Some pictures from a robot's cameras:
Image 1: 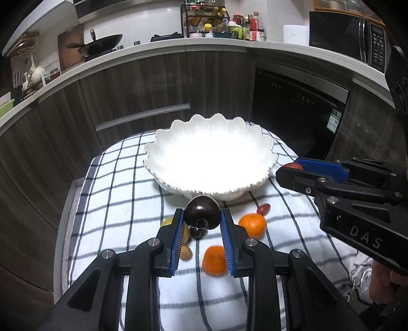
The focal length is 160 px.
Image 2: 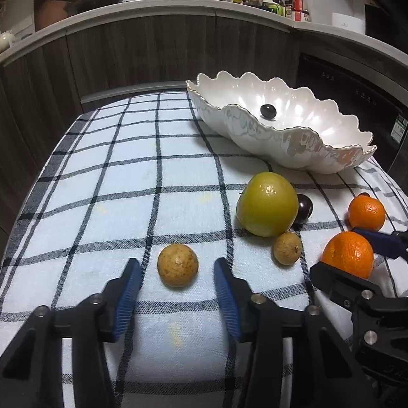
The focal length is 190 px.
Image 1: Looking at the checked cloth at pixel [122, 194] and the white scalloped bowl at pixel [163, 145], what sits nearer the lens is the checked cloth.
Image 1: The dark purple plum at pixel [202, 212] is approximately 1.1 inches in width.
